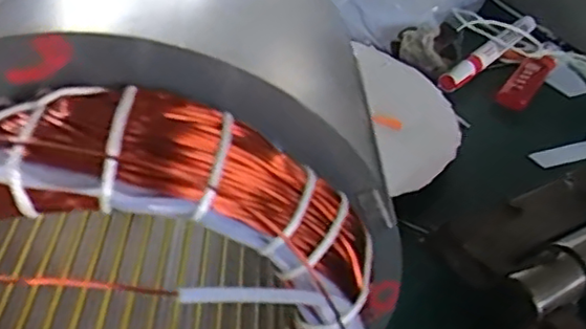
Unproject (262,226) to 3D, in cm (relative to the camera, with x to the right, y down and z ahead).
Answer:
(-0.6, 1.3, 13.8)

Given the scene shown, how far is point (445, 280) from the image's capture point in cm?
28.7

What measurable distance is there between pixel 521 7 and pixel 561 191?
282 mm

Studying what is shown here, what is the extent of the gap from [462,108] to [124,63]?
323 mm

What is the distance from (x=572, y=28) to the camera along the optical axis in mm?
566

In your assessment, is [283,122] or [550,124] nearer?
[283,122]

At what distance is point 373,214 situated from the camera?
17.3 cm

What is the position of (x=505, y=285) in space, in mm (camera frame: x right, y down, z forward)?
(83, 47, 257)

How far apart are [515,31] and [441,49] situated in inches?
3.57

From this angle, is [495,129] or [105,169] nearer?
[105,169]

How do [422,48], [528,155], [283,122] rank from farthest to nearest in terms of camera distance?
[422,48]
[528,155]
[283,122]

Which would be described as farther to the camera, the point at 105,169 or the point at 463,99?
the point at 463,99

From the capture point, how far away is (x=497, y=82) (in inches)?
19.18

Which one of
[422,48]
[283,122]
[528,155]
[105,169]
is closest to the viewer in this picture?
[105,169]

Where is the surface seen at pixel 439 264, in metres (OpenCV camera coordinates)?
(0.064, 0.044, 0.287)

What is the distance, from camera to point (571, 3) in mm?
533

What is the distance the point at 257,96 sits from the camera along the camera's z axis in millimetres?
158

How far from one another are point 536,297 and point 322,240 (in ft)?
0.448

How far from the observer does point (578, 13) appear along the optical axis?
54.1 centimetres

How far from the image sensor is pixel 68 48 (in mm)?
145

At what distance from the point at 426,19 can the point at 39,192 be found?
0.389m

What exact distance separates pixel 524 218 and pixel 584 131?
0.146 metres

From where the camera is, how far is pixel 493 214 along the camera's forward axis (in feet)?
1.033
